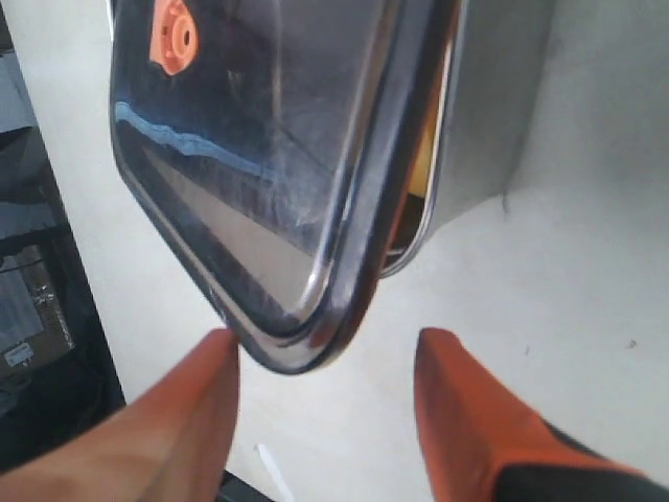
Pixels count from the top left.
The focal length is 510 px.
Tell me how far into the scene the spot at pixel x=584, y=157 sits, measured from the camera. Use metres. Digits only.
0.163
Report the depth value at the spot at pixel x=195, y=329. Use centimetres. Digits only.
49.5
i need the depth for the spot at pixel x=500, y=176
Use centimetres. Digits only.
18.6
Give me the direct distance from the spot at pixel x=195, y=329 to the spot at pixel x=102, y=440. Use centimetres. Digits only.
44.0
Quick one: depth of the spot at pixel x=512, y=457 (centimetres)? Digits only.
7.0
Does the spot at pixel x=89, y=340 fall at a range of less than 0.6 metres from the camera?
No
